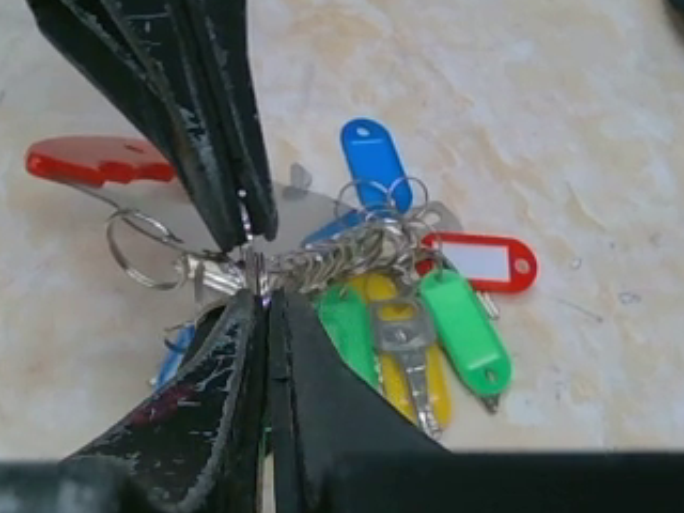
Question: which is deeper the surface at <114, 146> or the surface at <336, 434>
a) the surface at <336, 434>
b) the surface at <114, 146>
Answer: b

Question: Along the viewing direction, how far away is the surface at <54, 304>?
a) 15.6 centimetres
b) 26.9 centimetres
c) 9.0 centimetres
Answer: b

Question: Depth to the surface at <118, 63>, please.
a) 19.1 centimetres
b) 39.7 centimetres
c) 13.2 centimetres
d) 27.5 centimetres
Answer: a

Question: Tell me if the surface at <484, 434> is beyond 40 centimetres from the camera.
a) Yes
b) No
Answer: b

